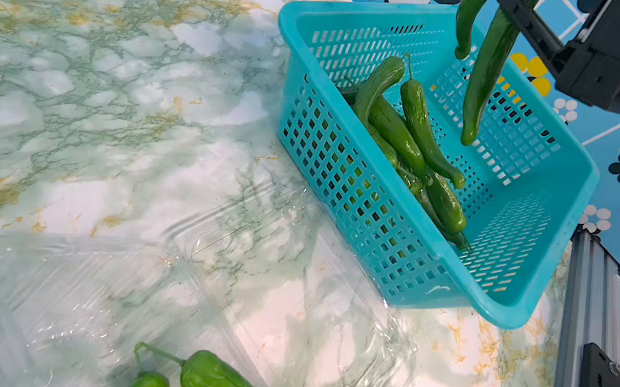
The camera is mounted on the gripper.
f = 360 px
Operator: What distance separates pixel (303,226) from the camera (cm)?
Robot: I'd say 31.4 cm.
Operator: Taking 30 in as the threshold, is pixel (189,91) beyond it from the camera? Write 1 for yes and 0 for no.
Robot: 0
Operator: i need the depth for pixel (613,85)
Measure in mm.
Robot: Somewhere near 167 mm.
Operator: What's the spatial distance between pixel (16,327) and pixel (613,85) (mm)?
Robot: I'd say 313 mm.
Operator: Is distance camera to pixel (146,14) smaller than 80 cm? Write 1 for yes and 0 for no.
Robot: 1
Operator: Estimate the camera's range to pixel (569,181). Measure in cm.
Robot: I'd estimate 41.9 cm.
